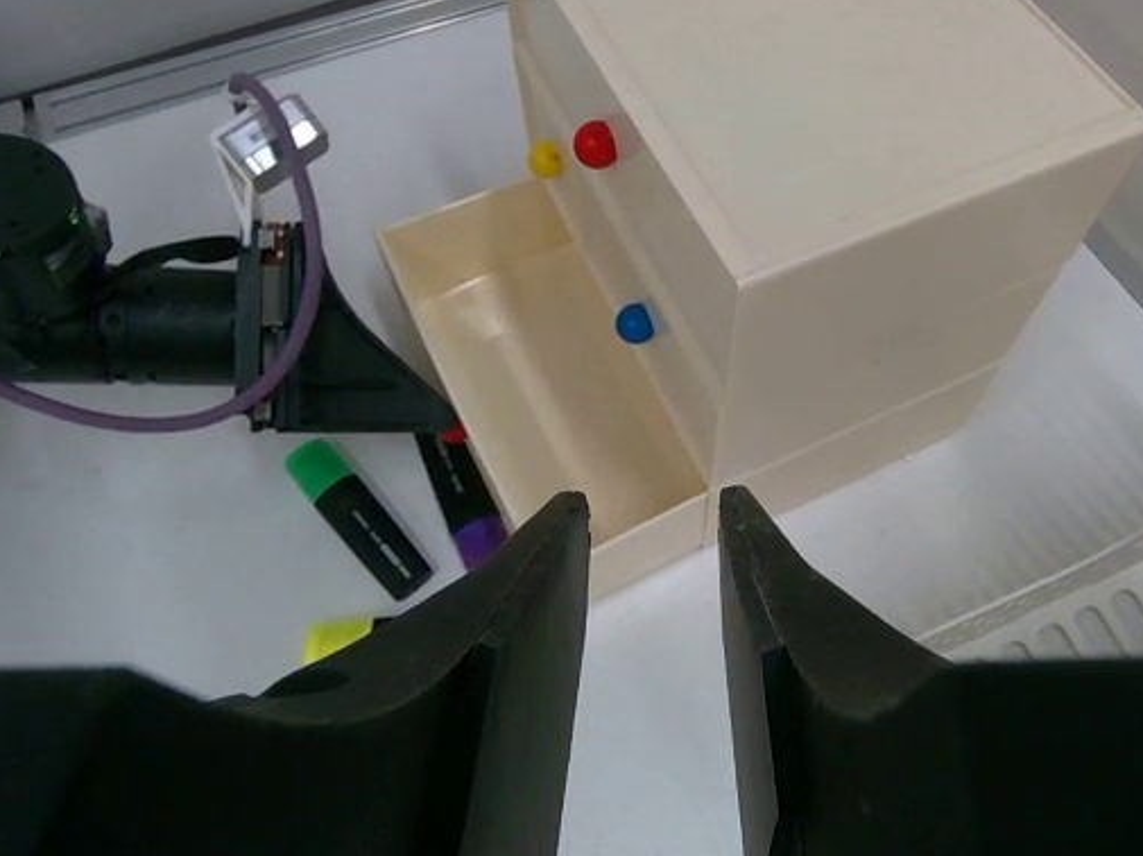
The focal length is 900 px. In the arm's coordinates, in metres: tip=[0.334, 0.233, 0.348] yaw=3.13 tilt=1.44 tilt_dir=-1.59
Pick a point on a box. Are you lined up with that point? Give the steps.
Box: at (824, 159)
Where the gripper would land if it went straight down: (633, 802)
Offset right in the picture ≈ 0.058 m
Offset up in the picture ≈ 0.166 m
Picture right, in the arm's axes = (cos(yaw), sin(yaw)) = (cos(3.13), sin(3.13)) = (-1.000, 0.012)
Picture up, in the arm's axes = (-sin(yaw), cos(yaw)) = (-0.012, -1.000)
Move = offset right × picture right + offset up × picture up = 0.058 × (-1.000, 0.012) + 0.166 × (-0.012, -1.000) = (-0.060, -0.165) m
New position = tip + move = (0.334, 0.233) + (-0.060, -0.165) = (0.274, 0.068) m
Length of the move = √((-0.060)² + (-0.165)²) = 0.176 m
Lined up (within 0.02 m)? 0.176 ≥ 0.02, so no
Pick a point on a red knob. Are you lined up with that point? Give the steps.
Red knob: at (594, 143)
Where the gripper would land if it went straight down: (633, 802)
Offset right in the picture ≈ -0.022 m
Offset up in the picture ≈ 0.208 m
Picture right, in the arm's axes = (cos(yaw), sin(yaw)) = (cos(3.13), sin(3.13)) = (-1.000, 0.012)
Picture up, in the arm's axes = (-sin(yaw), cos(yaw)) = (-0.012, -1.000)
Move = offset right × picture right + offset up × picture up = -0.022 × (-1.000, 0.012) + 0.208 × (-0.012, -1.000) = (0.020, -0.208) m
New position = tip + move = (0.334, 0.233) + (0.020, -0.208) = (0.354, 0.025) m
Length of the move = √(0.020² + (-0.208)²) = 0.209 m
Lined up (within 0.02 m)? 0.209 ≥ 0.02, so no
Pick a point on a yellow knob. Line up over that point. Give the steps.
Yellow knob: at (548, 161)
Where the gripper would land if it went straight down: (633, 802)
Offset right in the picture ≈ -0.051 m
Offset up in the picture ≈ 0.280 m
Picture right, in the arm's axes = (cos(yaw), sin(yaw)) = (cos(3.13), sin(3.13)) = (-1.000, 0.012)
Picture up, in the arm's axes = (-sin(yaw), cos(yaw)) = (-0.012, -1.000)
Move = offset right × picture right + offset up × picture up = -0.051 × (-1.000, 0.012) + 0.280 × (-0.012, -1.000) = (0.048, -0.281) m
New position = tip + move = (0.334, 0.233) + (0.048, -0.281) = (0.382, -0.048) m
Length of the move = √(0.048² + (-0.281)²) = 0.285 m
Lined up before the move (within 0.02 m)? 0.285 ≥ 0.02, so no
